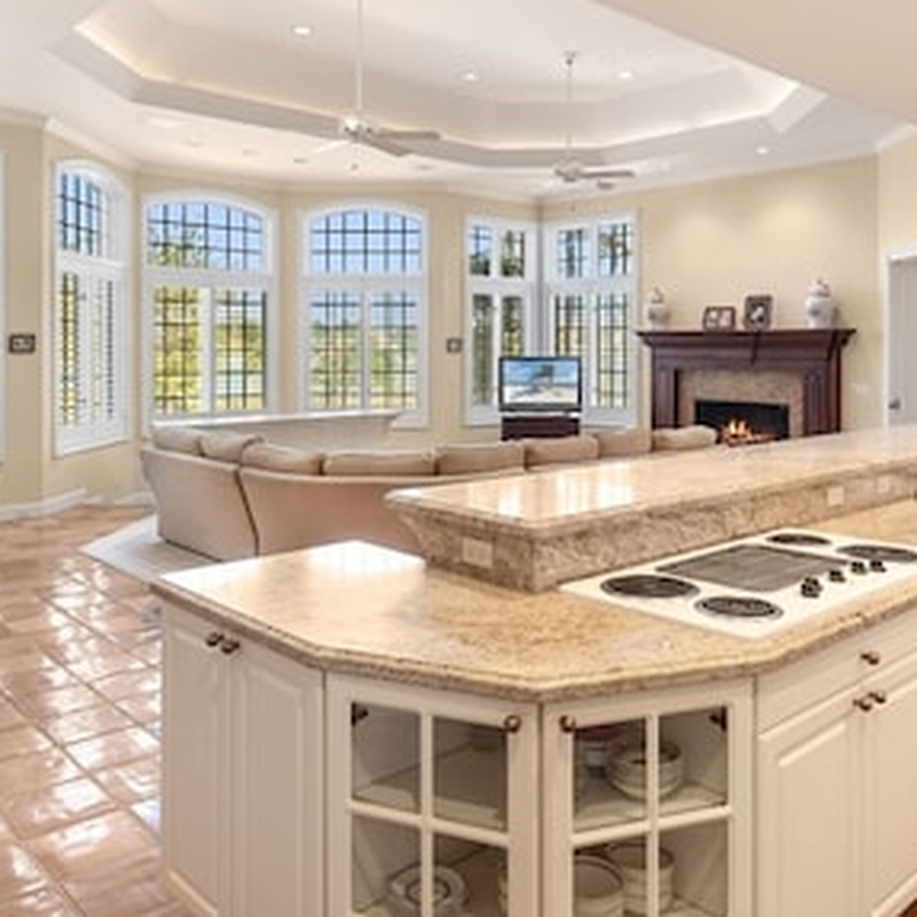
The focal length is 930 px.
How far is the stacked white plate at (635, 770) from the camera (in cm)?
183.4
